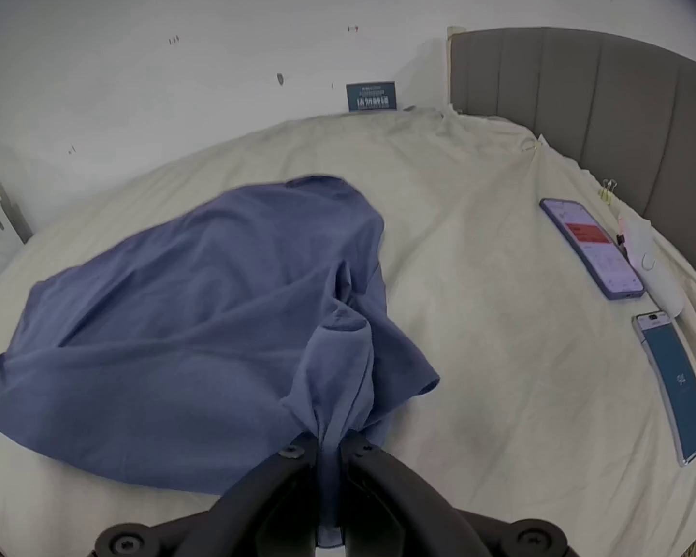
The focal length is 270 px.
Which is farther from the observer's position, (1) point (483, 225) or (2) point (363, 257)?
(1) point (483, 225)

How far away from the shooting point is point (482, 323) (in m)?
0.188

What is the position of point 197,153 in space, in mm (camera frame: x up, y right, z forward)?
(447, -503, 799)

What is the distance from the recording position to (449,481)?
0.116m

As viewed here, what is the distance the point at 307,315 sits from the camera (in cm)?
19.8

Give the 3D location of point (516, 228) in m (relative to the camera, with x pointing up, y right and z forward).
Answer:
(0.059, 0.182, 0.262)

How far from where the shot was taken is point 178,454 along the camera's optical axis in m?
0.129

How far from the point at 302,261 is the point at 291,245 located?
2.6 cm

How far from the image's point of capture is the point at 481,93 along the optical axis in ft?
1.989

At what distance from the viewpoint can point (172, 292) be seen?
0.235 metres

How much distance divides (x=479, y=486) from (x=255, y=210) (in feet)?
1.029

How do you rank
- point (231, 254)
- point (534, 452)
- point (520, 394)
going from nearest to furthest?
point (534, 452), point (520, 394), point (231, 254)

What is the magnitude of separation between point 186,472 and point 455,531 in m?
0.164

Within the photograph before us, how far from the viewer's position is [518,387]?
0.491 ft

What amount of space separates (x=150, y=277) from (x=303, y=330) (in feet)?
0.679

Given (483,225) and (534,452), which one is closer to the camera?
(534,452)

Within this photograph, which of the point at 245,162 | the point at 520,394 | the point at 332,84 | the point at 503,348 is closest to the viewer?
the point at 520,394

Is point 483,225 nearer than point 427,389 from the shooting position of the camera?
No

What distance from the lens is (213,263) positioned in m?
0.255

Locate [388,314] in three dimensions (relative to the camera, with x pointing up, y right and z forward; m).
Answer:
(-0.026, 0.030, 0.203)

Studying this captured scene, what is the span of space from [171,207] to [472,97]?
32.49 inches

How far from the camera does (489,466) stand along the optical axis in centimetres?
11.8

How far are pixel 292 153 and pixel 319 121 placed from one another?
0.371 meters
